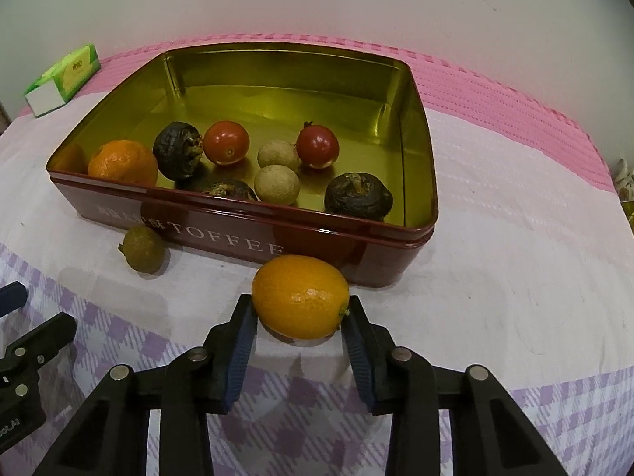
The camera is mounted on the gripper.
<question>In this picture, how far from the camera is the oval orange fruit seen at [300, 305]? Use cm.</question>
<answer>9.8 centimeters</answer>
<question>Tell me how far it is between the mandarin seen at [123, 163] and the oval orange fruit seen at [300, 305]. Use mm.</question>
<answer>116 millimeters</answer>
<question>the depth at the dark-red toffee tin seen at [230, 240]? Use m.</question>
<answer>0.123 meters</answer>
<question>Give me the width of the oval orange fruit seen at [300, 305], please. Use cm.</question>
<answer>4.0 centimeters</answer>
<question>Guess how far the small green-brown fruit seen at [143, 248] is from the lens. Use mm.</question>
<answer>122 millimeters</answer>
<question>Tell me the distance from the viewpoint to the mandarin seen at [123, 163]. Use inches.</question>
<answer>4.7 inches</answer>
